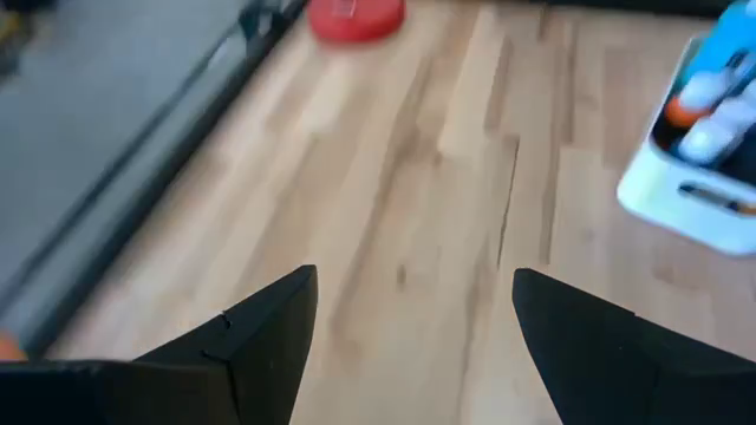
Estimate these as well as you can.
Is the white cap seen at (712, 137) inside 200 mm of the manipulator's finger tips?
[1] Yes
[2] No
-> [2] No
